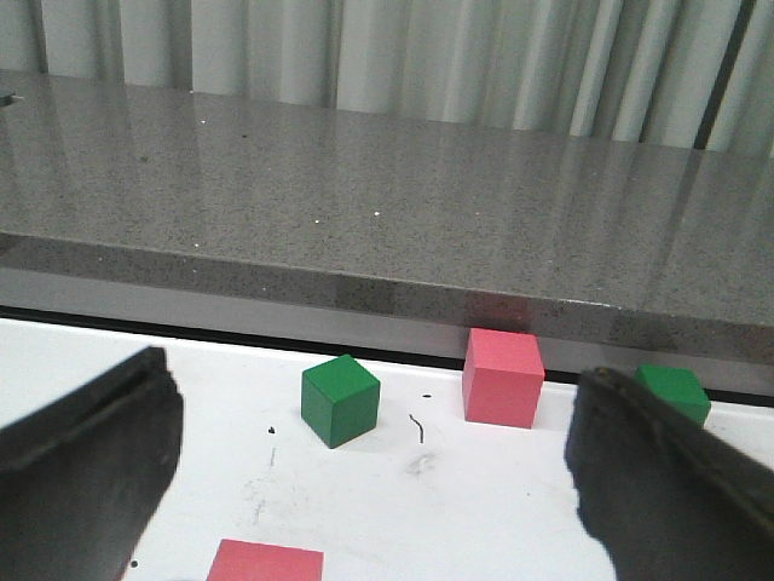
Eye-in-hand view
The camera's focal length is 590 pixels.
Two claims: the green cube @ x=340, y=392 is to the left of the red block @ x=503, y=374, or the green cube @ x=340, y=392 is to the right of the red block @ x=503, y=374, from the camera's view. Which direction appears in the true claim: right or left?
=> left
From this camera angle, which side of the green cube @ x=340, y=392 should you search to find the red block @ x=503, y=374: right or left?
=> right
